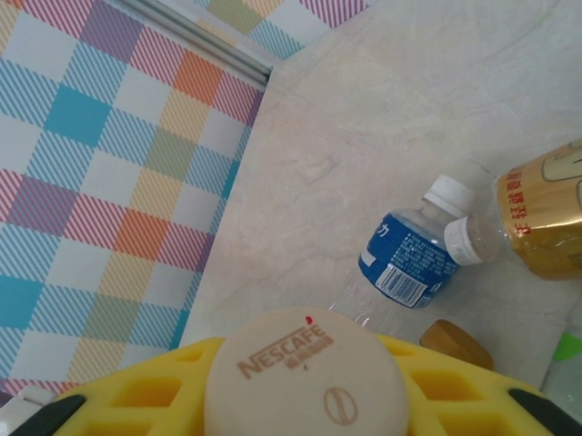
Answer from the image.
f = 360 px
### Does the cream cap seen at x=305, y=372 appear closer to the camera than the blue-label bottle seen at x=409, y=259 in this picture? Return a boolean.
True

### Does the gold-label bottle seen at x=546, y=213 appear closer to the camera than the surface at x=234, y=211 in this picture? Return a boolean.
True

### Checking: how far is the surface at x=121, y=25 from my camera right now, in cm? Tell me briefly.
The surface at x=121, y=25 is at a depth of 66.8 cm.

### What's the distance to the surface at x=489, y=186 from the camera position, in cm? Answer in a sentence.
The distance from the camera to the surface at x=489, y=186 is 26.2 cm.

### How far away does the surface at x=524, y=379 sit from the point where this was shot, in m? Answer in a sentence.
The surface at x=524, y=379 lies at roughly 0.207 m from the camera.

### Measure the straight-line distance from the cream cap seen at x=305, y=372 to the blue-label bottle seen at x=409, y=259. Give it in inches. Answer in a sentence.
The distance of the cream cap seen at x=305, y=372 from the blue-label bottle seen at x=409, y=259 is about 7.4 in.

